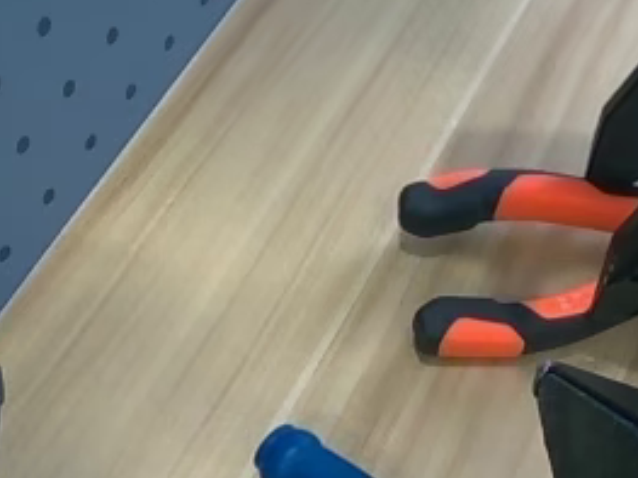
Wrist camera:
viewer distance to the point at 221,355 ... 29.5 centimetres
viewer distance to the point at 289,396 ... 28.6 centimetres
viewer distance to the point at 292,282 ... 31.0 centimetres
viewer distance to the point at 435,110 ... 34.7 centimetres
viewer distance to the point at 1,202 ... 28.5 centimetres
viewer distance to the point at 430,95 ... 35.1 centimetres
